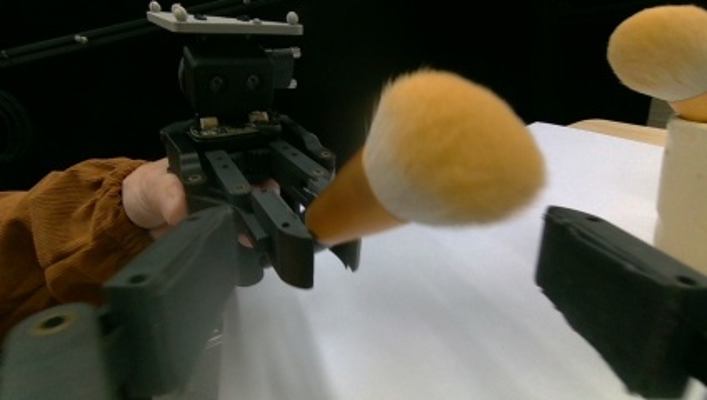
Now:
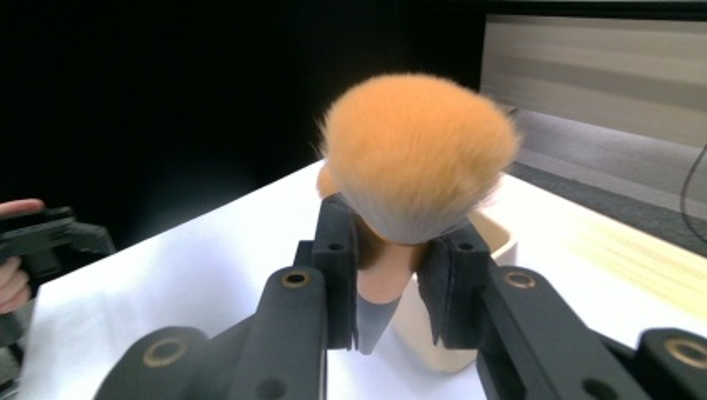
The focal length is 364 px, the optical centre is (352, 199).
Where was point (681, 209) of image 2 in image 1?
out of view
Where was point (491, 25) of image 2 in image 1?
hidden
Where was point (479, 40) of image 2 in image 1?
hidden
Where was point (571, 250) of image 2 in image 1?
out of view
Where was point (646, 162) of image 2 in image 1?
out of view
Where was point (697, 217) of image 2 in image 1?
out of view
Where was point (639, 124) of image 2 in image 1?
out of view
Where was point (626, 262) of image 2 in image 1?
out of view
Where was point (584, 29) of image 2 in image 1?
out of view
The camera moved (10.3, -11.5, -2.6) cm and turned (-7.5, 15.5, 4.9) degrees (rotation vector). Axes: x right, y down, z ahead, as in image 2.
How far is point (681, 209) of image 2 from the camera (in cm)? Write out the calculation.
In image 1: out of view, so can't triangulate
Estimated depth ≈ 123.5 cm
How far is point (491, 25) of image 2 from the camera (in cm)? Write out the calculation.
In image 1: hidden, so can't triangulate
Estimated depth ≈ 144.0 cm
